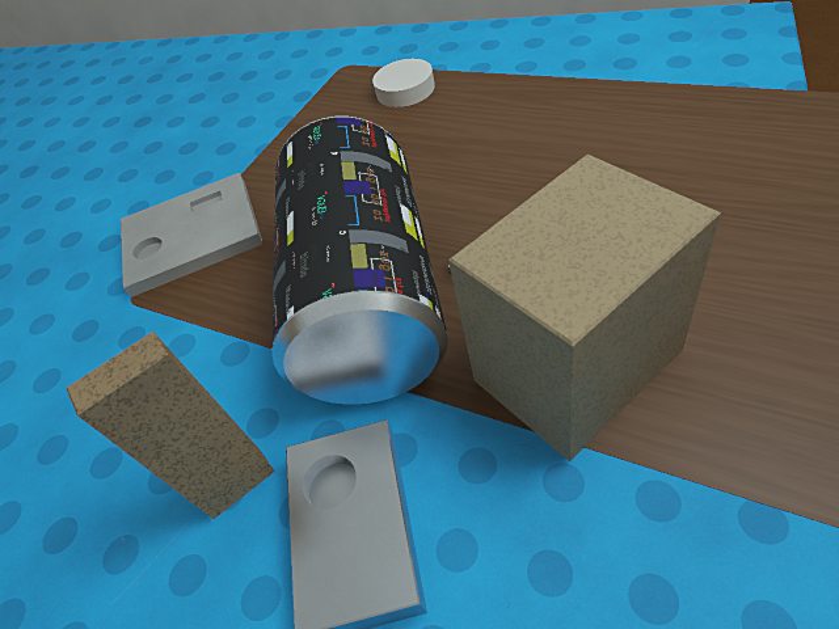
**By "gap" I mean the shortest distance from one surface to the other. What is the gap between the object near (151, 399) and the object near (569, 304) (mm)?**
88mm

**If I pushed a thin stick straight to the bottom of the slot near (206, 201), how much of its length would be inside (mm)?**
3mm

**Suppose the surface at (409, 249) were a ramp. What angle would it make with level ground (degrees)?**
55 degrees

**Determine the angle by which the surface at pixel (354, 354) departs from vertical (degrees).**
0 degrees

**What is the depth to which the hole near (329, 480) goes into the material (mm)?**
7mm

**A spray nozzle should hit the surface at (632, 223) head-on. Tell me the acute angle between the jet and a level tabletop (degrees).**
90 degrees

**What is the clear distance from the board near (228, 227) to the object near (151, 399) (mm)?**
127mm

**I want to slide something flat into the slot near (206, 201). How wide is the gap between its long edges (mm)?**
10mm

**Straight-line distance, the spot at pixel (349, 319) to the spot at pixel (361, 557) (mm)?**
79mm

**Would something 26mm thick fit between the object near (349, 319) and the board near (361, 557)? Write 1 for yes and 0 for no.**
0

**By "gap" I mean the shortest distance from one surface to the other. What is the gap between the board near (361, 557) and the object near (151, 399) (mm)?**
9mm

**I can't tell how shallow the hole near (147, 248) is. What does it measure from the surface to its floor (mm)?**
4mm

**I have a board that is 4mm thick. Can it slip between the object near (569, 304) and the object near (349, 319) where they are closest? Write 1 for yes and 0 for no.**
1

